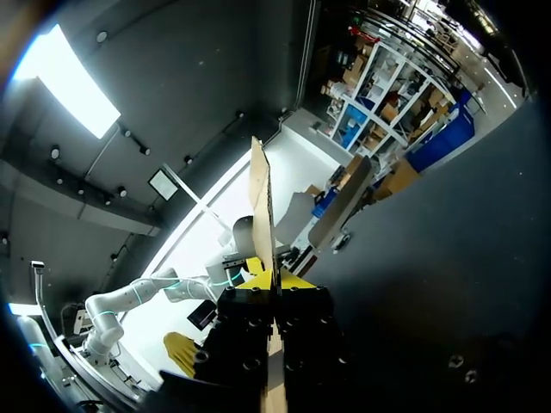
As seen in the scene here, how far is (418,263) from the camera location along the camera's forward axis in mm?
194

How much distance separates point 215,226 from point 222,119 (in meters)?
2.136

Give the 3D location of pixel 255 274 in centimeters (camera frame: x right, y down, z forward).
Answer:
(-3.3, 10.2, 26.1)

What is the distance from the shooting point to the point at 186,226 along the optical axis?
3.172 metres

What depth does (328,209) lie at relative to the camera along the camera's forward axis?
1.856 metres

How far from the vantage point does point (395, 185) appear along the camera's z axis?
1596mm

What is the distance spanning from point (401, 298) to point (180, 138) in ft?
11.152

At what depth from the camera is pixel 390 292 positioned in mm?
211

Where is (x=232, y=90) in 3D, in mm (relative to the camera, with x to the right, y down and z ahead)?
(-822, -2145, 2797)

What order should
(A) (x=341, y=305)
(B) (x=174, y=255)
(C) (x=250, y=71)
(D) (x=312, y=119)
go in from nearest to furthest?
(A) (x=341, y=305), (C) (x=250, y=71), (B) (x=174, y=255), (D) (x=312, y=119)

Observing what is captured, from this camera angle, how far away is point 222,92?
2.657 m

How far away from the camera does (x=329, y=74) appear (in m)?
3.254

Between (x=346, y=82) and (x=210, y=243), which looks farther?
(x=210, y=243)

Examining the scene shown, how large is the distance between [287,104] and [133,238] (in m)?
4.517

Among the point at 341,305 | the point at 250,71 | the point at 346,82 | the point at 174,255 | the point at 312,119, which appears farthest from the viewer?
the point at 312,119

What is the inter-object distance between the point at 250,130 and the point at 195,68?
1987 mm

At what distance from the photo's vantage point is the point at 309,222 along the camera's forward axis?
295.8 cm

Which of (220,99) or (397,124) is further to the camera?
(220,99)

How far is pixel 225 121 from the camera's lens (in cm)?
335.9

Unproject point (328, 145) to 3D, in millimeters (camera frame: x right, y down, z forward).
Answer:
(1059, -1260, 3516)

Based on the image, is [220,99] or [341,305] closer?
[341,305]

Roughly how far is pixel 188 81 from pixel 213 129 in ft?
4.403

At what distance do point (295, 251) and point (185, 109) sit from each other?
2.644 meters
